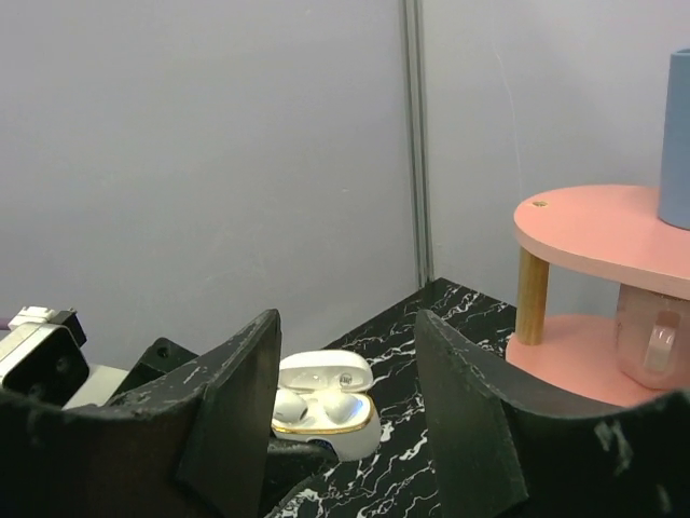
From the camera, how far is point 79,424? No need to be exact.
0.04 m
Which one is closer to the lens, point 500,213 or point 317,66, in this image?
Point 317,66
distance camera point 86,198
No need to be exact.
0.56 m
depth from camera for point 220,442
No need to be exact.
0.08 m
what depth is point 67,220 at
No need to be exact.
0.55 m
